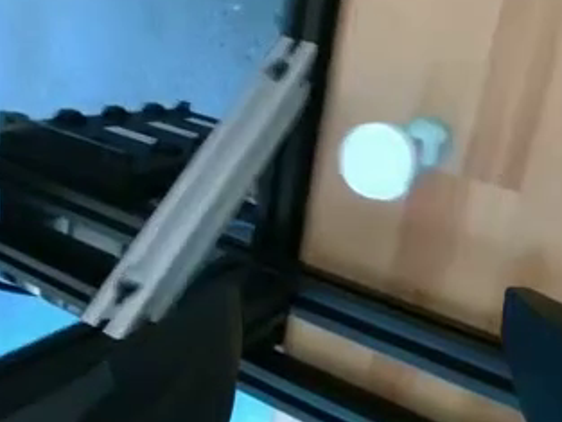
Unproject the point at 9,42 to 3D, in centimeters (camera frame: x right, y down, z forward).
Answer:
(-74.5, -46.7, 165.7)

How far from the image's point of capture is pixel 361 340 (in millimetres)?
278

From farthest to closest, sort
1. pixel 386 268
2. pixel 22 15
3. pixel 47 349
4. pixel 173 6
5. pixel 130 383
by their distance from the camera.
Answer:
pixel 22 15 > pixel 173 6 > pixel 386 268 > pixel 47 349 > pixel 130 383

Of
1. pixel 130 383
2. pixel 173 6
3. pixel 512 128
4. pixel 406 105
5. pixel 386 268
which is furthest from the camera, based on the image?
pixel 173 6

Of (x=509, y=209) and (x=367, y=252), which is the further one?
(x=367, y=252)

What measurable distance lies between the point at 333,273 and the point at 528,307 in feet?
0.683

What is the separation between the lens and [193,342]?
77mm

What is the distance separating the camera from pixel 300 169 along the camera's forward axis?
294mm

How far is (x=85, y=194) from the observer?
37.3 centimetres

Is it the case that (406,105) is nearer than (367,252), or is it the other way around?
(406,105)

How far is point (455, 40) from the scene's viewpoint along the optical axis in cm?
24.0

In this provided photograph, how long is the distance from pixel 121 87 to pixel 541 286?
1362 millimetres

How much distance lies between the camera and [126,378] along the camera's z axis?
68mm

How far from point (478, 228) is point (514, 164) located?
0.033m

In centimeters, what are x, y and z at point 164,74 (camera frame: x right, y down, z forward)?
(-26.8, -31.8, 137.3)

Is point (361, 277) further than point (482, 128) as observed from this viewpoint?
Yes

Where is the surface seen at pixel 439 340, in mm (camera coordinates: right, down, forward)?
(72, 59, 259)

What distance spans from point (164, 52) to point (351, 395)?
1.197 meters

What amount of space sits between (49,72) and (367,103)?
1513 mm

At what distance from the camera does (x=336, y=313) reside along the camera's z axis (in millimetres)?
287

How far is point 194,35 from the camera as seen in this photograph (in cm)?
129.5

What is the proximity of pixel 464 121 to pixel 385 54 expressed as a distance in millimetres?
47

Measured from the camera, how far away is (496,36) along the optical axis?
0.754ft
